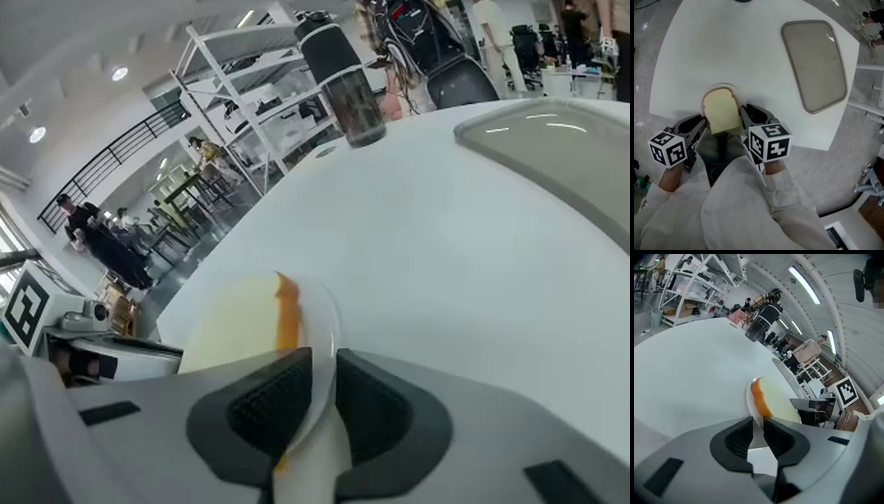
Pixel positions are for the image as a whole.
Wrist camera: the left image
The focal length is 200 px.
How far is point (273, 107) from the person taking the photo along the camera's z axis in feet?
5.369

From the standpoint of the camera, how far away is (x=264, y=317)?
0.129 m

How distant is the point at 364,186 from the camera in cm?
25.3

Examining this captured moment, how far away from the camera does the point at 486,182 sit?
144 millimetres

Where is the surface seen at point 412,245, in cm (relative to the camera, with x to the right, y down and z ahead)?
(7.9, -0.6, 14.9)

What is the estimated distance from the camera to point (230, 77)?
4.143 feet

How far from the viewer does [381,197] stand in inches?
8.51

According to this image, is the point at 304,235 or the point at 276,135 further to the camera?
the point at 276,135

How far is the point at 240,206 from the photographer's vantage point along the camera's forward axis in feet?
9.059

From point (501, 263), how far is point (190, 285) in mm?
424

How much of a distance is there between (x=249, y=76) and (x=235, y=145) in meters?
0.718

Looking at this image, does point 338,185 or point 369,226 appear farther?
point 338,185

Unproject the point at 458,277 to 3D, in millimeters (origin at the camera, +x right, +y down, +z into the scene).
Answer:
(93, 17, 110)

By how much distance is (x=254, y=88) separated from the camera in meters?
1.965

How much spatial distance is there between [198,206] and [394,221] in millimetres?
4253

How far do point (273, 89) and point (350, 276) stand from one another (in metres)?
2.593

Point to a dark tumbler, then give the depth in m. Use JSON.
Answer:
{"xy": [347, 83], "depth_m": 0.284}
